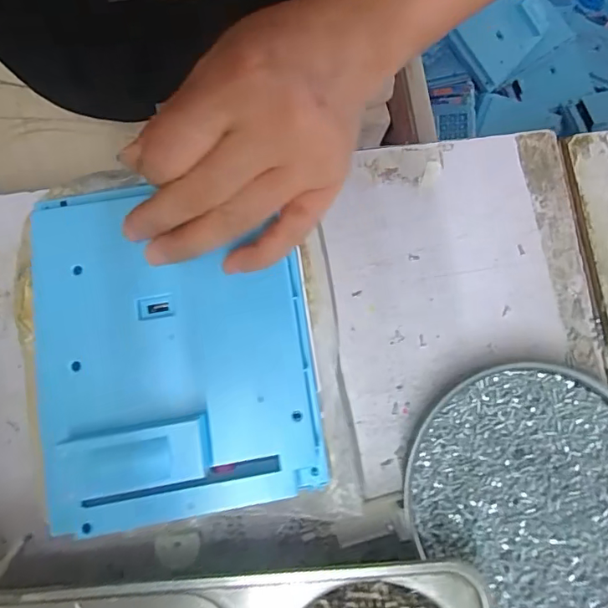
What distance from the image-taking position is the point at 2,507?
0.290m

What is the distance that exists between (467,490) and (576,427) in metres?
0.071

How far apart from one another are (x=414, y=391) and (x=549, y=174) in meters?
0.162

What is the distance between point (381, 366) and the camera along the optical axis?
291 mm

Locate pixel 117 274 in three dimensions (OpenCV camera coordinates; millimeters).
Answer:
(-89, -16, 233)

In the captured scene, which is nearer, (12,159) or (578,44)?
(12,159)

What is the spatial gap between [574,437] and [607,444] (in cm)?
1.7

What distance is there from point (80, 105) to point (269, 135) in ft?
0.682

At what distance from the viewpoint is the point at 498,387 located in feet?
0.910

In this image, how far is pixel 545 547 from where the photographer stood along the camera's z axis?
0.271m

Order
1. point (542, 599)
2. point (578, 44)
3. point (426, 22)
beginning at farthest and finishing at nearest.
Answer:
point (578, 44) → point (542, 599) → point (426, 22)

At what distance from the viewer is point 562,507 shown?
273mm

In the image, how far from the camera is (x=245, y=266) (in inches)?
8.60

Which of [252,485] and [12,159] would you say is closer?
[252,485]

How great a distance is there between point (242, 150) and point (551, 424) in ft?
0.750

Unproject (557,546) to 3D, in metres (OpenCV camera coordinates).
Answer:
(0.136, 0.127, 0.271)

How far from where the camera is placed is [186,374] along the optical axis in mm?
232

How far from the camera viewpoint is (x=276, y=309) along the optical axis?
0.763 ft

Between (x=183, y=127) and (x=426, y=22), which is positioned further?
(x=426, y=22)

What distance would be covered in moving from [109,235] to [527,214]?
24.4 centimetres

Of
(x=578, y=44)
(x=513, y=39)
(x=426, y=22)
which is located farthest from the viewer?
(x=578, y=44)

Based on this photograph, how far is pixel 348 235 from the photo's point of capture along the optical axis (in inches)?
11.45

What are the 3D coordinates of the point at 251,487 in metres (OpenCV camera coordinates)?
(-0.023, 0.081, 0.232)
